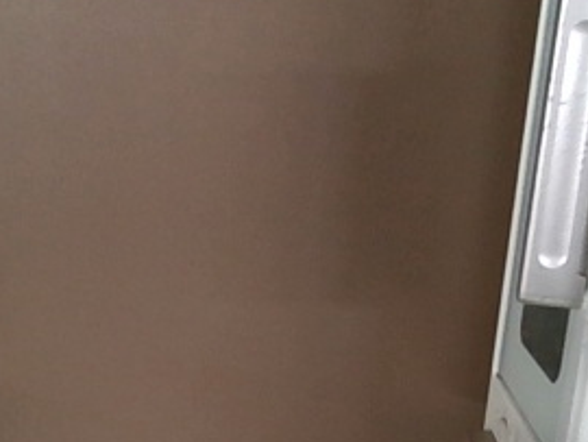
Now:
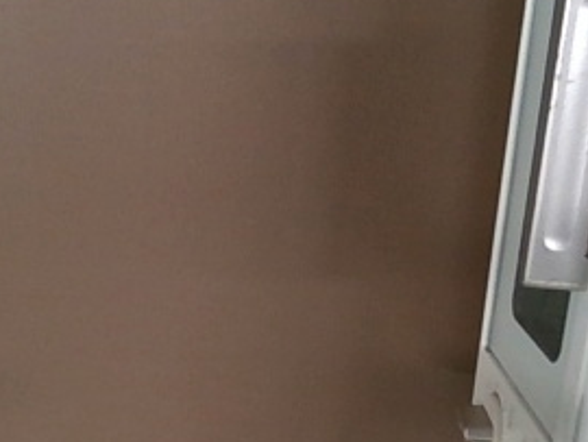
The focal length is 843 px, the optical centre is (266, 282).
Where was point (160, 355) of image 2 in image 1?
[177, 374]
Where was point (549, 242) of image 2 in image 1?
[543, 259]
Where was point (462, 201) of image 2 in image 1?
[476, 229]
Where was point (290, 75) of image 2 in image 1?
[309, 104]
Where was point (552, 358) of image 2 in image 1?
[552, 378]
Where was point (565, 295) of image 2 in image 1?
[563, 314]
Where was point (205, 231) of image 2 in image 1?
[224, 254]
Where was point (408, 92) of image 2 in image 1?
[423, 122]
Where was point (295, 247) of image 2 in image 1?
[311, 271]
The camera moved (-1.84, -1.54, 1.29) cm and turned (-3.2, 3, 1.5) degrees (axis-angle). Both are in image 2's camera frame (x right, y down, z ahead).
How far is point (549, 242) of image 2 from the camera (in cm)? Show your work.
In image 1: (543, 259)
Lens distortion: small
Corrected for the turn = (543, 259) rotated by (3.2, -3, -1.5) degrees = (494, 206)
Shift in x = 494 - 549 = -55 px
Pixels from centre = 494 - 266 = 228 px
Depth = (focal length × move right - pixels from centre × move ahead) / shift = (843 × (-1.84) - 228 × 1.29) / (-55) = (-1551.12 - 294.12) / (-55) = -1845.24 / (-55) = 33.5 cm
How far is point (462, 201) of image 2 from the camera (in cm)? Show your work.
In image 1: (476, 229)
Lens distortion: small
Corrected for the turn = (476, 229) rotated by (3.2, -3, -1.5) degrees = (429, 178)
Shift in x = 429 - 462 = -33 px
Pixels from centre = 429 - 266 = 163 px
Depth = (focal length × move right - pixels from centre × move ahead) / shift = (843 × (-1.84) - 163 × 1.29) / (-33) = (-1551.12 - 210.27) / (-33) = -1761.39 / (-33) = 53.4 cm
